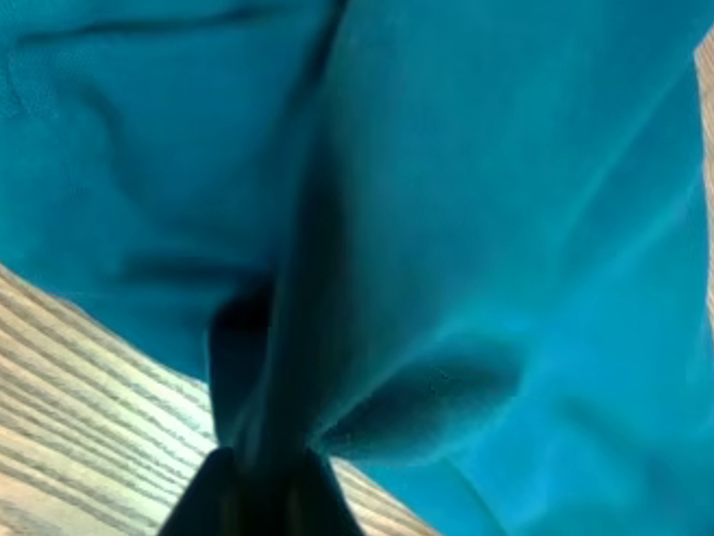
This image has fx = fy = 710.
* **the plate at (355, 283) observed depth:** plate not visible
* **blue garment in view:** yes
